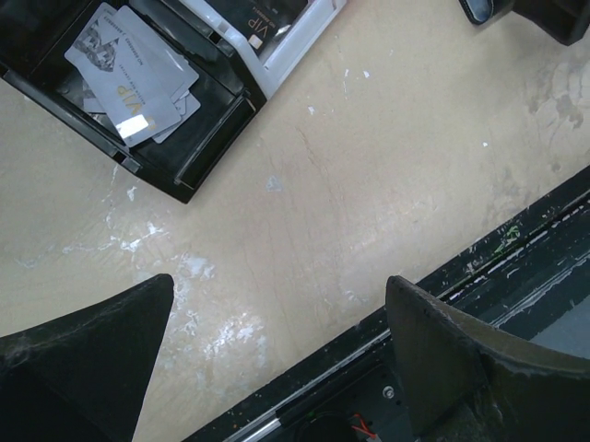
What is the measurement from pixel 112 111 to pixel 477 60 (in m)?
0.388

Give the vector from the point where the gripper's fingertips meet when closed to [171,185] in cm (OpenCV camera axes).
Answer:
(-9.7, -5.7, 14.5)

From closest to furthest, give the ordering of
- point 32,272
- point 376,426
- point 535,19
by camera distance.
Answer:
point 32,272, point 535,19, point 376,426

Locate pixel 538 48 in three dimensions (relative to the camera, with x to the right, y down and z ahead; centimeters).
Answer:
(28.4, -20.9, 42.1)

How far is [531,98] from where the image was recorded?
42.5 cm

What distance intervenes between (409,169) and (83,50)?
0.334m

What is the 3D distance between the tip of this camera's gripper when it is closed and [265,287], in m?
0.230

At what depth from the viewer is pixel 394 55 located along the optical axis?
1.246 feet

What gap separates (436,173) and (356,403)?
27.4cm

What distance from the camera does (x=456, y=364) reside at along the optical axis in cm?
8.5

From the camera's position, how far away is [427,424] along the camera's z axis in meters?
0.103

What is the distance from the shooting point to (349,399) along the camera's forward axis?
0.396 m

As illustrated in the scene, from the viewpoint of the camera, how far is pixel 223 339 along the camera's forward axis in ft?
1.207

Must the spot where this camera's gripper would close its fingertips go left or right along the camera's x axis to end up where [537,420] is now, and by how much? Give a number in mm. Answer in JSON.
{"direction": "right", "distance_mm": 47}

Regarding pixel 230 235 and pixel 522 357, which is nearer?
pixel 522 357

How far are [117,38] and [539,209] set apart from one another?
1.643ft

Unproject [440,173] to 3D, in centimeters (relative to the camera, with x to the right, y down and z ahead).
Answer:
(16.0, -5.8, 40.7)

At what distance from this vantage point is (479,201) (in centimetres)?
42.3

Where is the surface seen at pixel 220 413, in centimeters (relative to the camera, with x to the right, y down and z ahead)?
(-8.3, 20.0, 37.5)

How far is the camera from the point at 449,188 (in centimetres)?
41.1

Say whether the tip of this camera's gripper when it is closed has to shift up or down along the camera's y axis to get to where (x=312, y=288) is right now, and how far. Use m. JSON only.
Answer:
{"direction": "down", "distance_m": 0.044}

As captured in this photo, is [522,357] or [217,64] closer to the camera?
[522,357]

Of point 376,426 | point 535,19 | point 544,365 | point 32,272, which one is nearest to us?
point 544,365

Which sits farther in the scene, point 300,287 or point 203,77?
point 300,287

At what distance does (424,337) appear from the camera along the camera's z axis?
106 mm

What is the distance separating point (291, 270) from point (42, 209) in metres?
0.238

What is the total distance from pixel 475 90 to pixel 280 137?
0.234m
